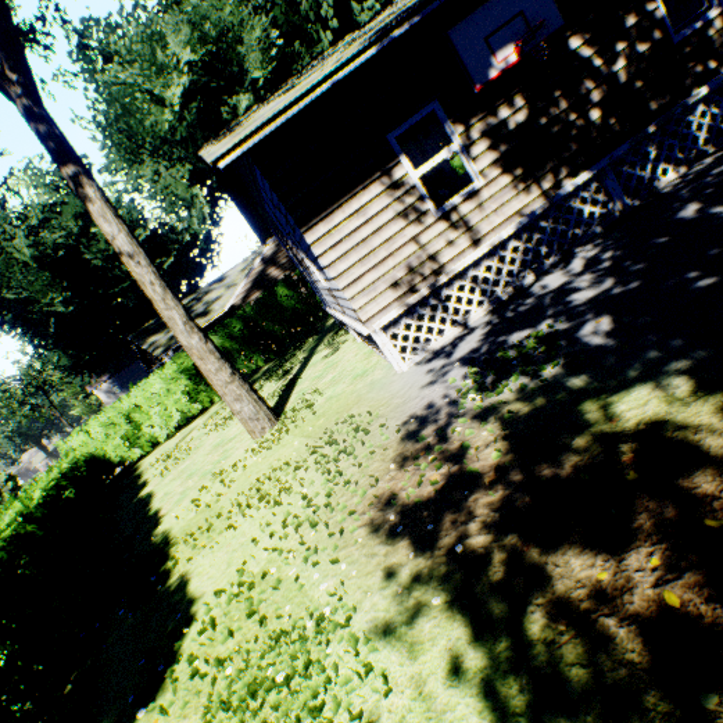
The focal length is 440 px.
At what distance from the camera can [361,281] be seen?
8.02m

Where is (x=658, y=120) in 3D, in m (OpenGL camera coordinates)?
(5.16, 4.21, -8.31)

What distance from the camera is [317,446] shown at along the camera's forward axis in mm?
7622

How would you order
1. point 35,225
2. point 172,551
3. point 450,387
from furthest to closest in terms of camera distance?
point 35,225 → point 172,551 → point 450,387

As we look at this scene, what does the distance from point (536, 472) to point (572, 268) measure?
16.5 ft

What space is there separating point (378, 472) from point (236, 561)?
2.30 m

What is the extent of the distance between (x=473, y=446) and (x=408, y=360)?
414cm

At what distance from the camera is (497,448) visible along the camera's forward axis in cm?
449

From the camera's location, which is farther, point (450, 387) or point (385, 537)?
point (450, 387)

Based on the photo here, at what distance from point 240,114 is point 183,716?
27487 mm

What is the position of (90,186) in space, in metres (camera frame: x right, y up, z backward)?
(-5.82, 3.74, -9.32)

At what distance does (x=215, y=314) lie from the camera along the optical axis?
980 inches

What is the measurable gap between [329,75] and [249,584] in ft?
21.8

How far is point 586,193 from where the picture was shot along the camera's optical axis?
853 centimetres

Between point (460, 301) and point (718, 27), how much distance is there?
6220mm

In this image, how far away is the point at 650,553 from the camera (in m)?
2.76

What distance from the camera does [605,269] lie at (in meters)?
6.91

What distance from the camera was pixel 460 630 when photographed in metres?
3.01

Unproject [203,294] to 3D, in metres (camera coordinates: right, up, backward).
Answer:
(-10.43, 4.34, -28.68)

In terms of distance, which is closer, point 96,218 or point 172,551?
point 172,551

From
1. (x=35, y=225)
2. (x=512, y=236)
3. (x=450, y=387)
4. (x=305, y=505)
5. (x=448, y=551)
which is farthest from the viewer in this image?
(x=35, y=225)

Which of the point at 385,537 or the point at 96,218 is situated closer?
the point at 385,537

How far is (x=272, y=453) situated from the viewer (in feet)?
29.6
